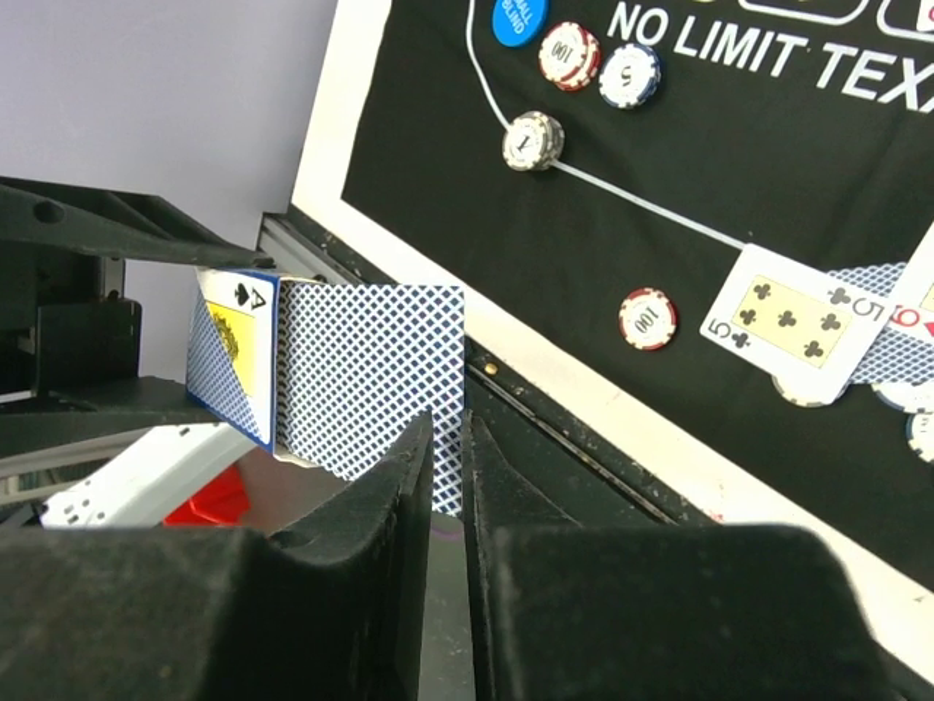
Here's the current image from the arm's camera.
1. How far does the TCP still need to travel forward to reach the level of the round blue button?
39.6 centimeters
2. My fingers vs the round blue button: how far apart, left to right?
4.9 centimeters to the right
